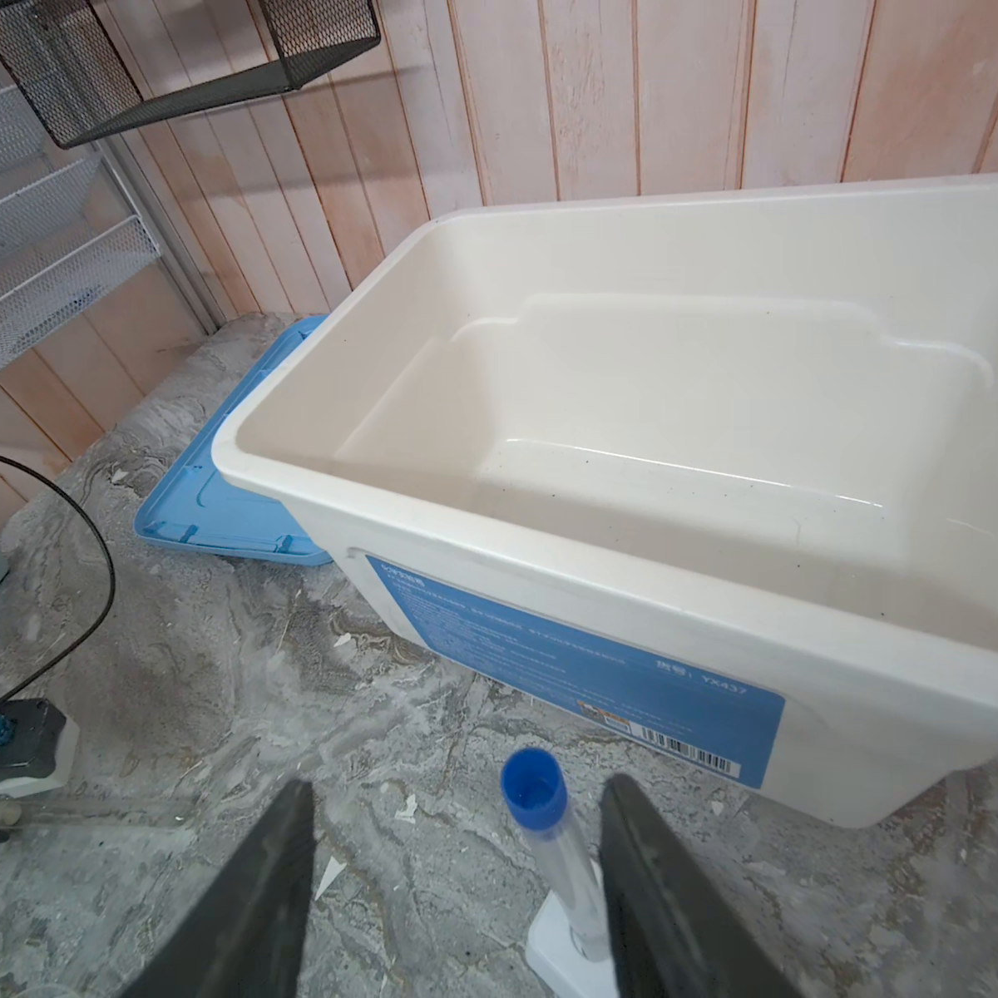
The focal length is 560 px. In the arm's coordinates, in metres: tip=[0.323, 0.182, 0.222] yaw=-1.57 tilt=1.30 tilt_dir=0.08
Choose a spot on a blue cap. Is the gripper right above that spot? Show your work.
Blue cap: at (530, 778)
Going straight down, the gripper lands at: (588, 993)
Error right in the picture ~ 0.008 m (measured parallel to the ground, though from here the point appears left of the landing spot)
Error up in the picture ~ 0.021 m
Picture right, in the arm's axes = (cos(yaw), sin(yaw)) = (cos(-1.57), sin(-1.57)) = (0.001, -1.000)
Picture up, in the arm's axes = (-sin(yaw), cos(yaw)) = (1.000, 0.001)
Move = error right * picture right + error up * picture up = 0.008 * (0.001, -1.000) + 0.021 * (1.000, 0.001) = (0.021, -0.008) m
New position = tip + move = (0.323, 0.182) + (0.021, -0.008) = (0.344, 0.174) m
Distance to move = sqrt(0.021**2 + (-0.008)**2) = 0.022 m
Lined up (within 0.02 m)? 0.022 >= 0.02, so no
